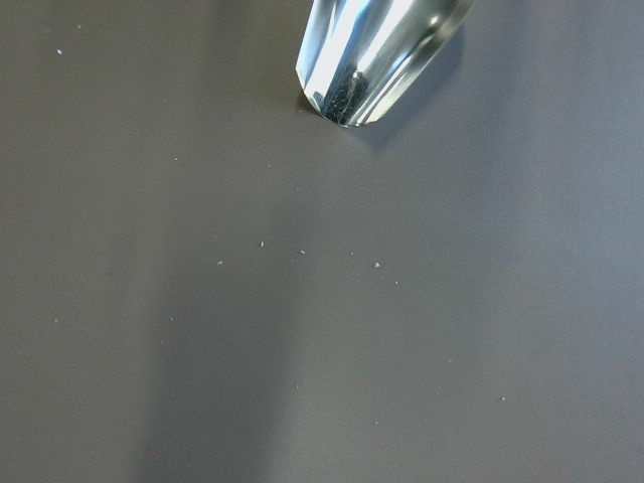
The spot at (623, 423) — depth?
Around 304 millimeters
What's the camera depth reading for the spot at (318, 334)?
Around 318 millimeters
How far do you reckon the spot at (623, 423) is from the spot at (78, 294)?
Around 379 millimeters
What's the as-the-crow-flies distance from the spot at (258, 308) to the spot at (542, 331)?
Around 192 millimeters
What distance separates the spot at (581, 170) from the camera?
Around 315 millimeters
